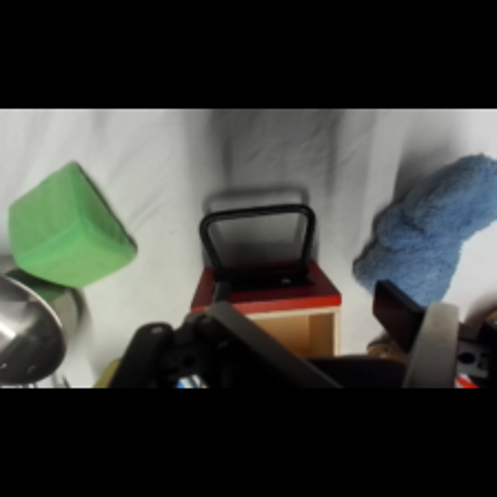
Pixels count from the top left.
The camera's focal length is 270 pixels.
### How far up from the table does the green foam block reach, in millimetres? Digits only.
48

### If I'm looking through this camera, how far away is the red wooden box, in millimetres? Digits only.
304

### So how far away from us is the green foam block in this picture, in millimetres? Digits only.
223

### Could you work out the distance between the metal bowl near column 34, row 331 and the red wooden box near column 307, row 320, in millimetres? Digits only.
314

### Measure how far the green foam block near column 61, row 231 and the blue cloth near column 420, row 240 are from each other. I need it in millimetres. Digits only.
308

